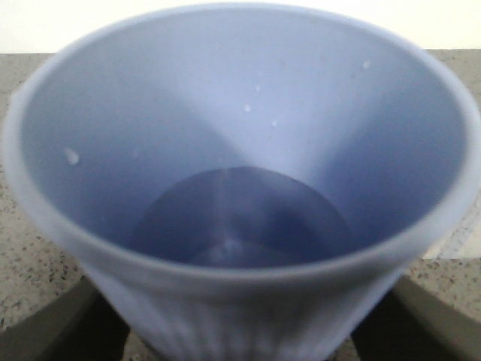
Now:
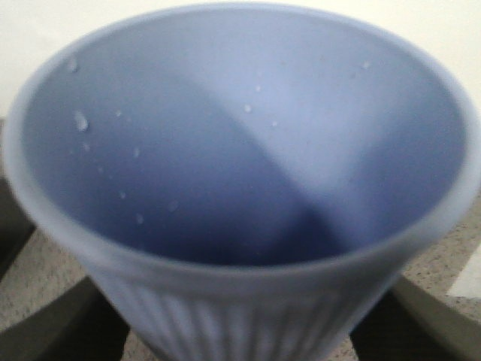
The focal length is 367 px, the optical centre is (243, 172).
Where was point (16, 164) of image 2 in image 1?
moved
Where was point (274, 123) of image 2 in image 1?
moved
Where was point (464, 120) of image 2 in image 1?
moved
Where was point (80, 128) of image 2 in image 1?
moved
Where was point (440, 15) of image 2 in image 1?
out of view
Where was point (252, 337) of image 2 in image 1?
on the gripper
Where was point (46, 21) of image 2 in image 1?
out of view
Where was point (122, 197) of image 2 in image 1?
moved
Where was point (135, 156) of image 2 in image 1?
moved
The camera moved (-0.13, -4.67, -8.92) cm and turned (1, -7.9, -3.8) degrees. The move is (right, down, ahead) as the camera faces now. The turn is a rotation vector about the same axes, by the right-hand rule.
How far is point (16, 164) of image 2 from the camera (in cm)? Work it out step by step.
Same point in image 1: it moved, so can't triangulate
Estimated depth ≈ 6.1 cm
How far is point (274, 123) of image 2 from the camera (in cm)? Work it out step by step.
Same point in image 1: it moved, so can't triangulate
Estimated depth ≈ 11.9 cm
